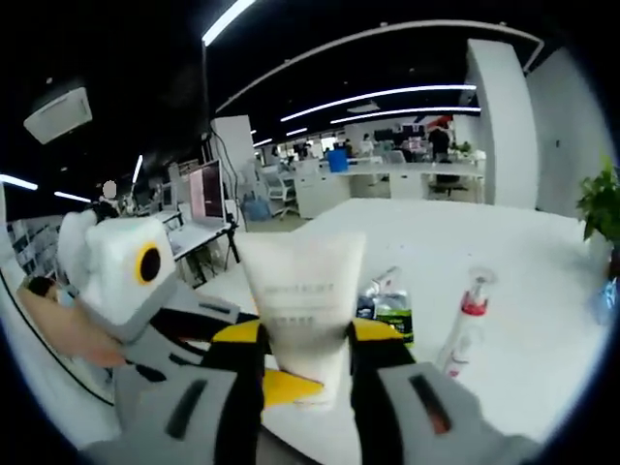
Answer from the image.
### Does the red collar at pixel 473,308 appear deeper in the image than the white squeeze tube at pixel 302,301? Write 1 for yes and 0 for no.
1

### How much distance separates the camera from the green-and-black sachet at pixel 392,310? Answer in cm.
About 36.4 centimetres

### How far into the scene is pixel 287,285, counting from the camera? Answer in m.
About 0.093 metres

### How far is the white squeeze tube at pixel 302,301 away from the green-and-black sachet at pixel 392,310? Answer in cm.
About 34.5 centimetres

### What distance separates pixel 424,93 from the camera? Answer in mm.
About 3908 millimetres

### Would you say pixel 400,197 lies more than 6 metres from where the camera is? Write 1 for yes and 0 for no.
0

